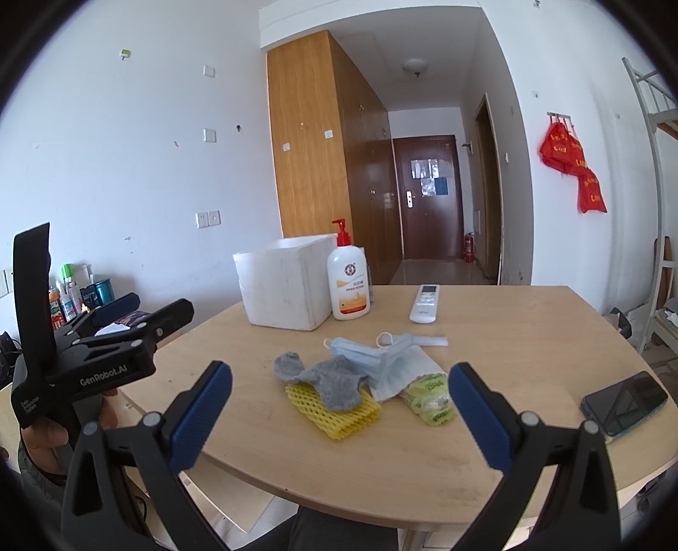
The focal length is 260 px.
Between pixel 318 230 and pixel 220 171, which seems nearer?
pixel 220 171

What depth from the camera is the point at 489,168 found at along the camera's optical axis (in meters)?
2.383

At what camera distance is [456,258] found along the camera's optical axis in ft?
12.964

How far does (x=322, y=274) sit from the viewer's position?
0.512 metres

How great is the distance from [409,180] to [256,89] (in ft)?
9.507

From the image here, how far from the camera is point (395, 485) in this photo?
0.174 m

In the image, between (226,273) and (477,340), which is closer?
(477,340)

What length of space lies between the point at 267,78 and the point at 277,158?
80.2 centimetres

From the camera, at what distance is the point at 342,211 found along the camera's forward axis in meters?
1.828

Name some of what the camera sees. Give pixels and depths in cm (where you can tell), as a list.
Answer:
- phone (625, 403)
- table (509, 339): 35.8 cm

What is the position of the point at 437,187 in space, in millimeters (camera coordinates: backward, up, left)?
(-3695, 1606, -1549)

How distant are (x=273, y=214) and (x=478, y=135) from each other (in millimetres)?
2498

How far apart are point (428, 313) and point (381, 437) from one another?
279 mm

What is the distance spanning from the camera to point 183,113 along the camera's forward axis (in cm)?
100.4

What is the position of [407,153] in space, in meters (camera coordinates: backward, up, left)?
(-3.671, 2.172, -1.093)

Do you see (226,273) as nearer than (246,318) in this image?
No

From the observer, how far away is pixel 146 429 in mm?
55

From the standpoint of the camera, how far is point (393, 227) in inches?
133.94
